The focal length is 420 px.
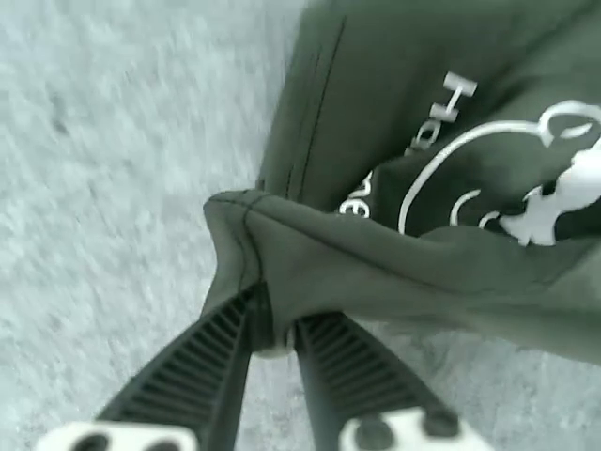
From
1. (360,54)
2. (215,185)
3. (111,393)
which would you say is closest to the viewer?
(360,54)

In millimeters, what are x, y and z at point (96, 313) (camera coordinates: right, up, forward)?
(-109, -47, 229)

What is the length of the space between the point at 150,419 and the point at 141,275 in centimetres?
15.6

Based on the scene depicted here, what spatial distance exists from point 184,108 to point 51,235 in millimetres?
96

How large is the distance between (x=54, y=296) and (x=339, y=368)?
7.49 inches

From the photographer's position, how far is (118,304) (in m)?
0.229

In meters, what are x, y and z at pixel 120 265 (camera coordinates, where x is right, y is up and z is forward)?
(-0.093, -0.021, 0.224)

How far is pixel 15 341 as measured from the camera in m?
0.233

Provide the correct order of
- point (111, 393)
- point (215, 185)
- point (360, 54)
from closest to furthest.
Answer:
point (360, 54)
point (215, 185)
point (111, 393)

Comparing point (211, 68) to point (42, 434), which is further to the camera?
point (42, 434)

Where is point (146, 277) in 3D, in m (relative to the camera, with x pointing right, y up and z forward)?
(-0.080, -0.027, 0.225)

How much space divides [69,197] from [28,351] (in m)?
0.092

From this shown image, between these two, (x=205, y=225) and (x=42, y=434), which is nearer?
(x=205, y=225)

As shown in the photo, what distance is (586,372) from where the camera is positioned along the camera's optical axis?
0.788ft

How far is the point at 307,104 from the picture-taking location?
0.635ft

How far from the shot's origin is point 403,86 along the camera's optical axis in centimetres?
19.4

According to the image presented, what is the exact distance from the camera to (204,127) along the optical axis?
0.681ft

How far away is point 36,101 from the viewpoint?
0.204 meters

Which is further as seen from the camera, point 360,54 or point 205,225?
point 205,225

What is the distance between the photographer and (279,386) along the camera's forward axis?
24.0cm

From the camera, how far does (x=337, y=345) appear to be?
10.5 cm

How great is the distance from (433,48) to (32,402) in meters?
0.283

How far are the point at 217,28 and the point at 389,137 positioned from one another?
9.4cm
